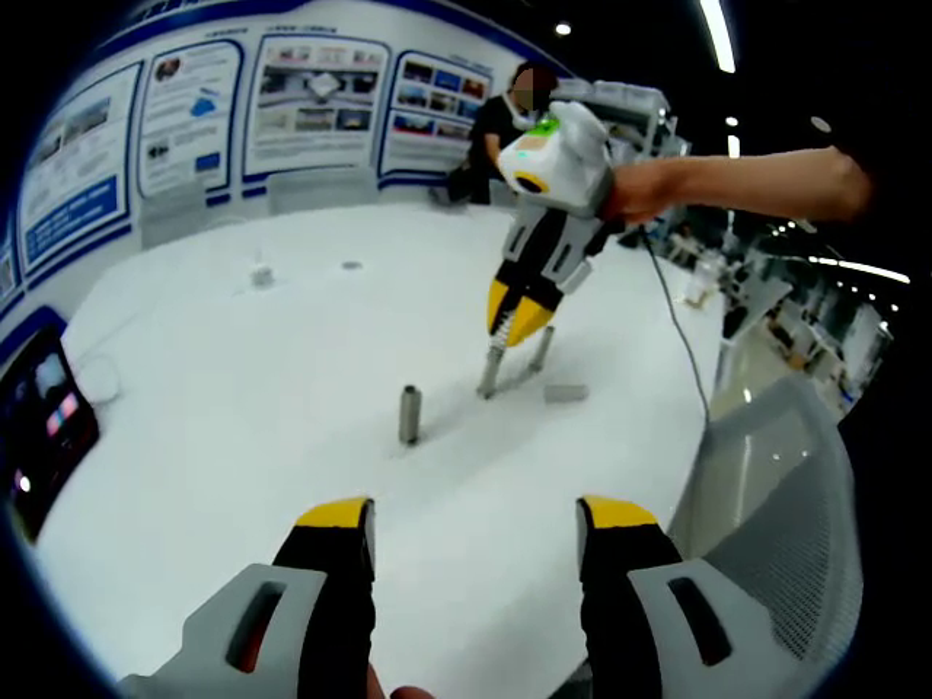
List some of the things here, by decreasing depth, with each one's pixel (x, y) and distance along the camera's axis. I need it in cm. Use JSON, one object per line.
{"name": "wall poster", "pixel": [436, 102], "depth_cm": 184.1}
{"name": "gray mesh chair", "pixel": [342, 187], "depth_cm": 93.5}
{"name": "small white object", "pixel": [261, 274], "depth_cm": 38.2}
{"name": "small white object", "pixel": [552, 393], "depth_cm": 32.1}
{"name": "gray metal cylinder", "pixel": [487, 386], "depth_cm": 30.0}
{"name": "gray metal cylinder", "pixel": [411, 398], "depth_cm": 21.6}

